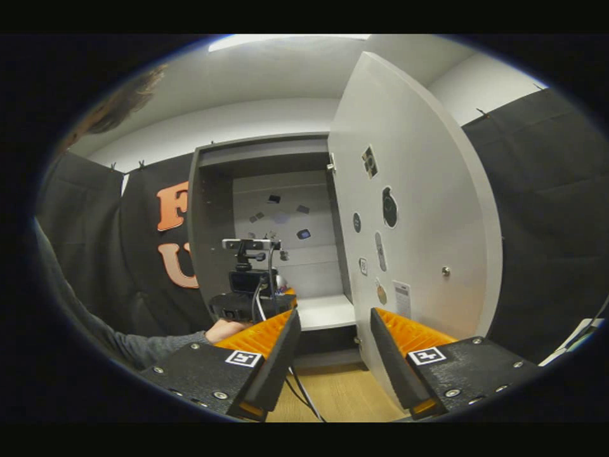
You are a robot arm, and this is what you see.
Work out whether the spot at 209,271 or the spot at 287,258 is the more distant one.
The spot at 287,258
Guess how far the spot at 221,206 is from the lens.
About 25.1in
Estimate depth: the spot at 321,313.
About 22.9in
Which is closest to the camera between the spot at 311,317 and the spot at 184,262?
The spot at 311,317
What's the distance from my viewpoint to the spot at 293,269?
About 31.5in
